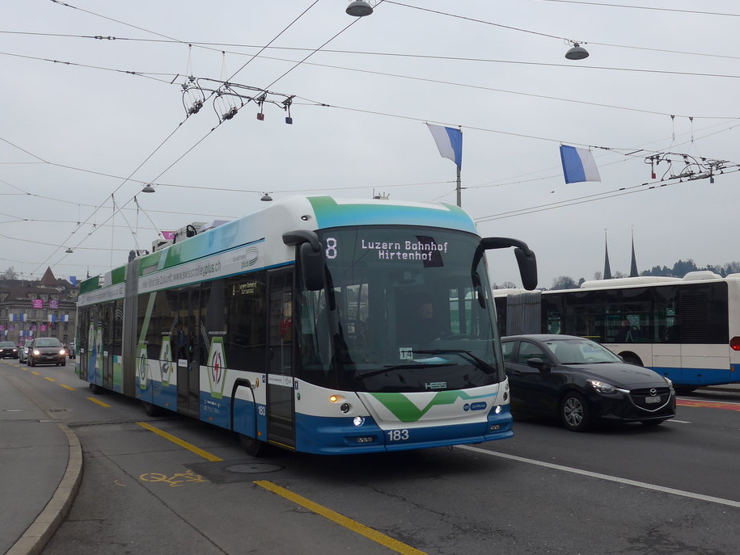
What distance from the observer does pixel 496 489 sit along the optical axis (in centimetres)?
781

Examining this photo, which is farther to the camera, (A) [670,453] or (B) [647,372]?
(B) [647,372]

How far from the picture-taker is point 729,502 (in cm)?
701

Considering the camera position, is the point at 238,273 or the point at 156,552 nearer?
the point at 156,552

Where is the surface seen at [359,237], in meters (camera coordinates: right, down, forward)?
(-0.12, -0.44, 8.55)

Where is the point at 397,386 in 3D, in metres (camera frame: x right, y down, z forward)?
(0.29, 1.13, 8.09)

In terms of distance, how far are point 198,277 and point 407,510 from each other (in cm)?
623

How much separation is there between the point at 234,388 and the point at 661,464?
5366 mm

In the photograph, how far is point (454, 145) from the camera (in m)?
19.2

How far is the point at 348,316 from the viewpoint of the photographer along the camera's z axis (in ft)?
26.7

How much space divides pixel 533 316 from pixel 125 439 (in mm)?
14276

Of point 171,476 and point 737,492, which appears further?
point 171,476

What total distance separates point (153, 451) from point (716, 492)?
23.5 ft

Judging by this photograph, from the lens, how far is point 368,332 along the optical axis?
26.7 ft

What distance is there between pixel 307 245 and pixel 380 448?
222 cm

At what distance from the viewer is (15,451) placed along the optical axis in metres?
9.92

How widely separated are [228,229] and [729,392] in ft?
49.1

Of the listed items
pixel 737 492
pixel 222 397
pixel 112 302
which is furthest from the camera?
pixel 112 302

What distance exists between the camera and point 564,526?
632 cm

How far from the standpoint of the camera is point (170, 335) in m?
13.4

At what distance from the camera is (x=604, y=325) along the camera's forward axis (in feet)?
68.0

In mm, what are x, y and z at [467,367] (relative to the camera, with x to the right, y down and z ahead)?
(1066, 992, 8504)

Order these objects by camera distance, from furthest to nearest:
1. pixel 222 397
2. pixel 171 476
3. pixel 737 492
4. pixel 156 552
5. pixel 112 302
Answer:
pixel 112 302, pixel 222 397, pixel 171 476, pixel 737 492, pixel 156 552
